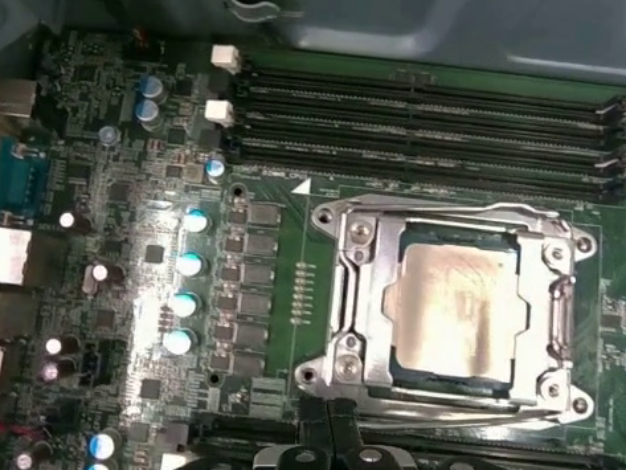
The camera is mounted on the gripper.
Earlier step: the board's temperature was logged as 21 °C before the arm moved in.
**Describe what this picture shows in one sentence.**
A green computer motherboard is seen from above, with a processor held in a metal socket frame, long black memory slots, many small electronic parts, and gripper tips at the bottom edge.

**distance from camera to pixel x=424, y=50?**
0.193 m.

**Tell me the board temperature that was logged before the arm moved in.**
The logged board temperature was 21 °C.

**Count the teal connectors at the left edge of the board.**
Just one.

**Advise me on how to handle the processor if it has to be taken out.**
Release the metal retention frame first, then lift the processor straight up by its edges without touching the socket contacts.

